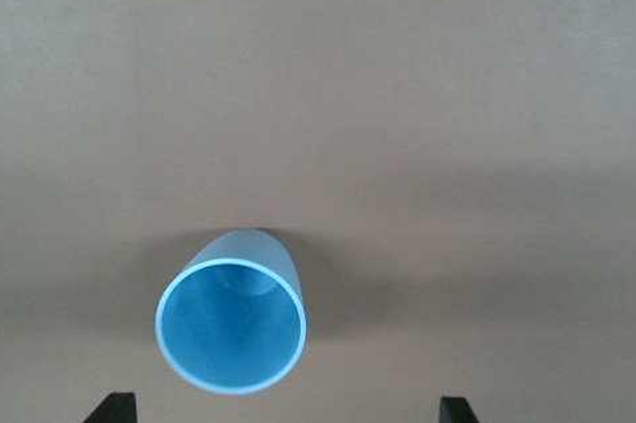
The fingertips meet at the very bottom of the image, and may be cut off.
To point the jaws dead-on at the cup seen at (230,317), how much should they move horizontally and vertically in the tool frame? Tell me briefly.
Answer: Move 0.052 m left and 0.027 m down.
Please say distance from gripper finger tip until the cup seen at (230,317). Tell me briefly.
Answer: Roughly 0.191 m.
